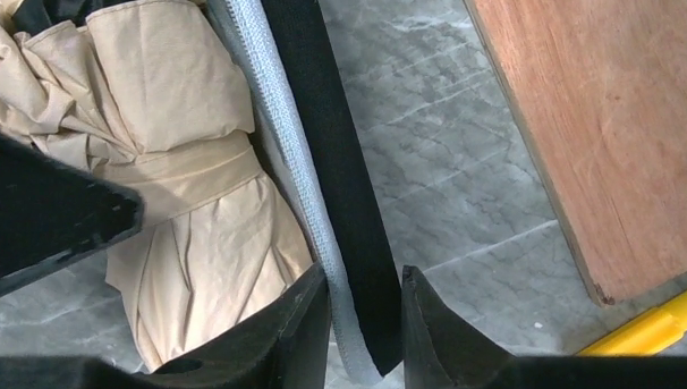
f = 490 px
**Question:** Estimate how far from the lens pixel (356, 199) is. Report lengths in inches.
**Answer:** Approximately 5.2 in

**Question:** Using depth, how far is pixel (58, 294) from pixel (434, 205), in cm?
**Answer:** Approximately 18.6 cm

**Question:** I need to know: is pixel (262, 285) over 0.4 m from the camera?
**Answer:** Nope

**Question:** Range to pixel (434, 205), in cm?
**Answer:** Approximately 23.2 cm

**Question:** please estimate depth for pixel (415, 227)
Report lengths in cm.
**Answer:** Approximately 23.4 cm

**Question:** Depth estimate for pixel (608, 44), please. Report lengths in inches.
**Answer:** Approximately 8.1 in

